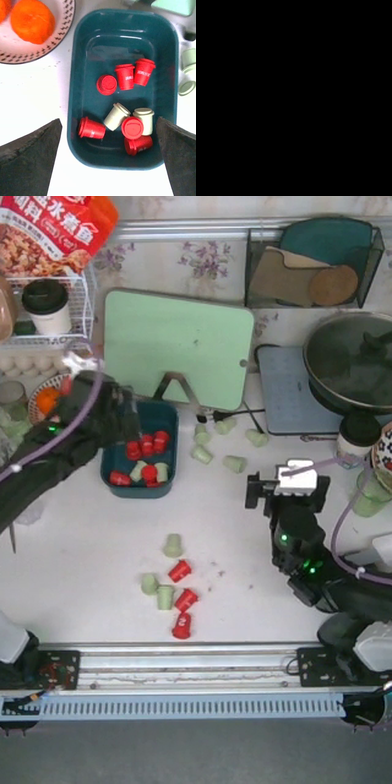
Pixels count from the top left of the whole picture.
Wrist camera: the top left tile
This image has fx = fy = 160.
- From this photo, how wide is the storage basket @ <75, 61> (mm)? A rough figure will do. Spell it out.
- one hundred sixty-one millimetres
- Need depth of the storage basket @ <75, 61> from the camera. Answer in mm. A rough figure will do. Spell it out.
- two hundred forty-four millimetres
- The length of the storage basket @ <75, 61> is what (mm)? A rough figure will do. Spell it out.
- two hundred forty-two millimetres
